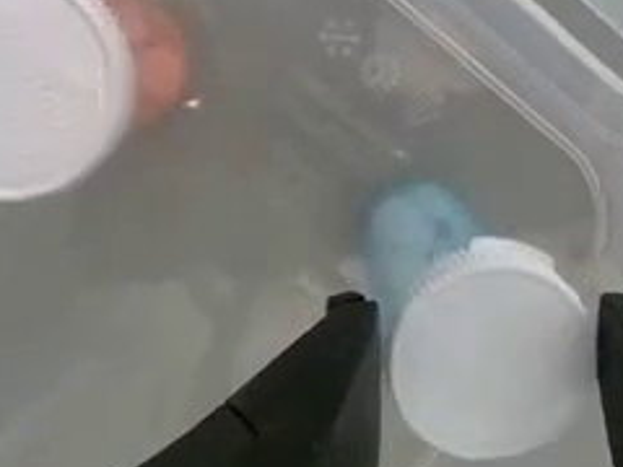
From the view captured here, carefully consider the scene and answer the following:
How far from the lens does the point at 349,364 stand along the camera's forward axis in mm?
85

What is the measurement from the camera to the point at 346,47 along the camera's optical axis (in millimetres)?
153

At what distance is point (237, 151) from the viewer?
0.159 m

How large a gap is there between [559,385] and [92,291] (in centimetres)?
9.7

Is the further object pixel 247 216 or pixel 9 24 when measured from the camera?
pixel 247 216

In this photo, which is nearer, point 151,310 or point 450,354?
point 450,354

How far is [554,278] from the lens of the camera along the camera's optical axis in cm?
9.6

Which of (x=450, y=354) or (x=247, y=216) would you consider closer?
(x=450, y=354)

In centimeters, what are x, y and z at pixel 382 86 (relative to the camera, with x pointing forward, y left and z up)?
(15.5, -1.4, 2.7)

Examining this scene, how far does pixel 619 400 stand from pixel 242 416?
4.5cm

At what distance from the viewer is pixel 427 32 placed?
0.498 feet

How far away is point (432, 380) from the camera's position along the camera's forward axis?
99 millimetres

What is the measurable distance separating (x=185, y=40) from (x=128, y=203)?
3.2 cm

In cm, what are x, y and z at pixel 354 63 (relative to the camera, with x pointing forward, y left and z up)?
(15.4, -0.8, 3.1)

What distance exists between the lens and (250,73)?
15.5 cm

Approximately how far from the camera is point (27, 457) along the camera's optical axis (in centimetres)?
17.4

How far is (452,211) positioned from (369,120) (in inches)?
0.91

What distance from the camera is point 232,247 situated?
16.3 centimetres

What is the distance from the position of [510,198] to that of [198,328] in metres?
0.065

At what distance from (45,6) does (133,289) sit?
8.7cm

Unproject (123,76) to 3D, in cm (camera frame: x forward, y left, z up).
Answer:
(8.8, 1.9, 1.6)
